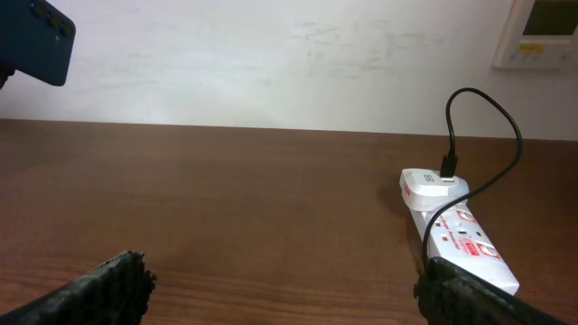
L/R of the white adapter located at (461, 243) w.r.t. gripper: right
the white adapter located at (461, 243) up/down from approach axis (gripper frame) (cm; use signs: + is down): 13
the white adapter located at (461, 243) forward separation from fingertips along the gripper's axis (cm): 17
